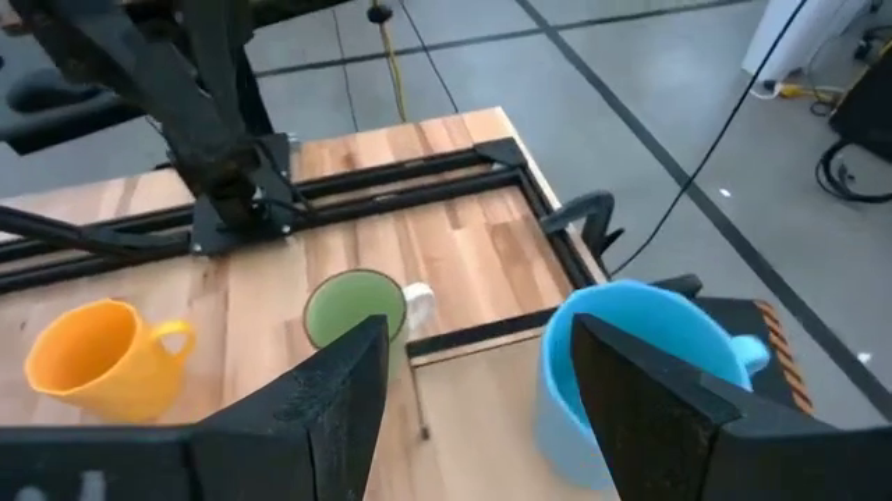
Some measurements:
A robot reported the green mug at pixel 353,306 as the more distant object compared with the blue mug at pixel 669,323. Was that report accurate?
Yes.
In the image, which direction should the green mug at pixel 353,306 be nudged to increase its distance from the blue mug at pixel 669,323, left or right?
Left.
Packing a shelf left to right in the order shown in the photo, does the blue mug at pixel 669,323 go in after or before the green mug at pixel 353,306?
After.
A gripper starting at the camera moves straight at a fixed speed. Which of the green mug at pixel 353,306 or the blue mug at pixel 669,323 takes more time to reach?
The green mug.
